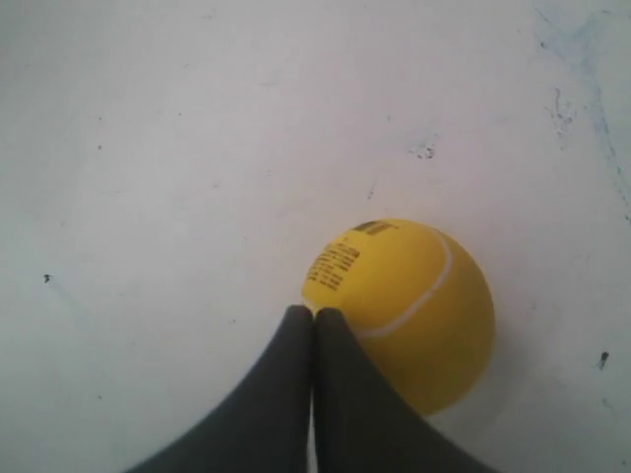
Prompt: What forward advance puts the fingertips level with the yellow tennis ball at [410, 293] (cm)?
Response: 0.9 centimetres ahead.

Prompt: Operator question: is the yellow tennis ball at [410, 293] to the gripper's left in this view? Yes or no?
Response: No.

